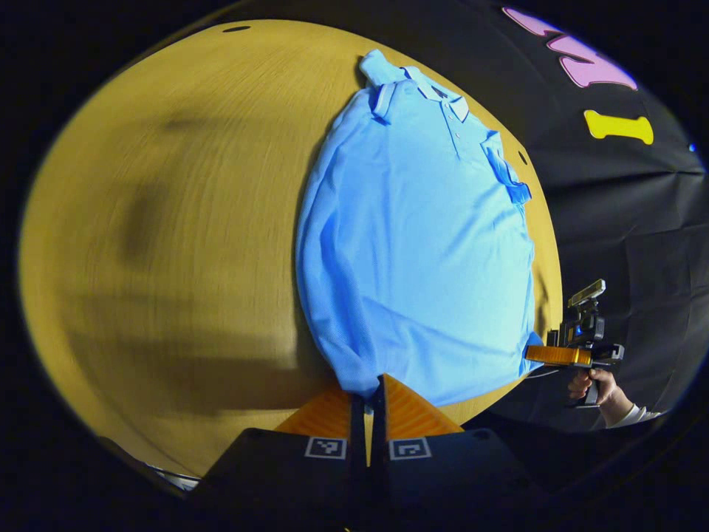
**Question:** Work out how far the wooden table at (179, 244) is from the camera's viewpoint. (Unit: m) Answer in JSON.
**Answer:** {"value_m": 0.093}

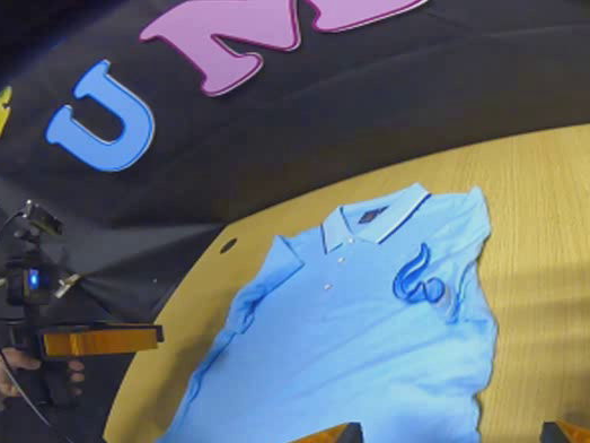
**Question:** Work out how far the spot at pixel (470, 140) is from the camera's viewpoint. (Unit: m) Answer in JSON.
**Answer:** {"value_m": 0.510}

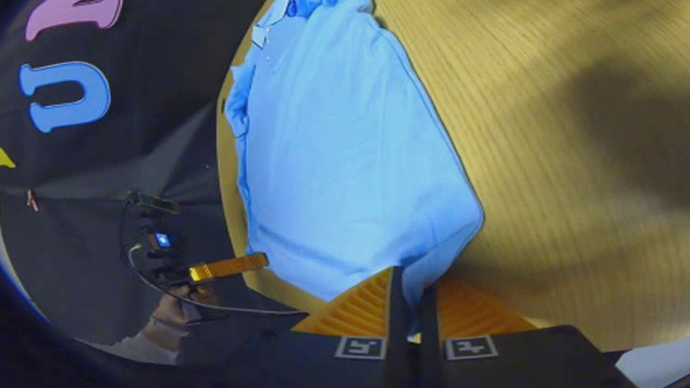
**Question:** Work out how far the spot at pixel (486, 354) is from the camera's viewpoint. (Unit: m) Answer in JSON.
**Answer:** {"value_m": 0.059}

